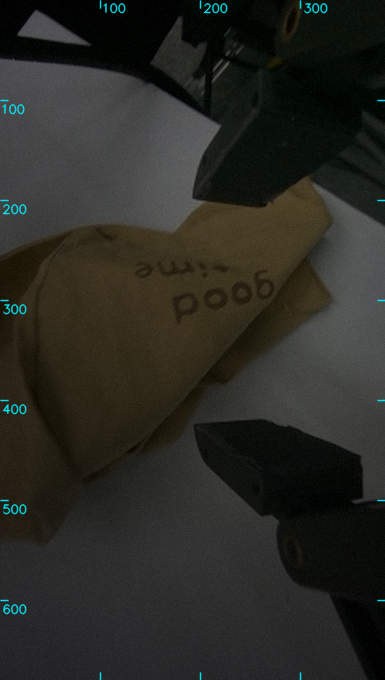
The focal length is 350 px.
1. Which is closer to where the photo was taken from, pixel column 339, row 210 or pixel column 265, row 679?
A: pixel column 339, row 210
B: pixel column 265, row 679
B
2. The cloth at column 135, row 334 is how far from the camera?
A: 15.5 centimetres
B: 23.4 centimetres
A
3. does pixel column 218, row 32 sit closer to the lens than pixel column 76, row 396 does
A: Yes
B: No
B
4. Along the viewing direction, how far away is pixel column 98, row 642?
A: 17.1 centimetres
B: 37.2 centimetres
A
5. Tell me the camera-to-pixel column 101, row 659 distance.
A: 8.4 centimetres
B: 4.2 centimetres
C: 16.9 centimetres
C
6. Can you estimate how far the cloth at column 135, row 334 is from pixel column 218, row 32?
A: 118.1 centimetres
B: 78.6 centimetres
B
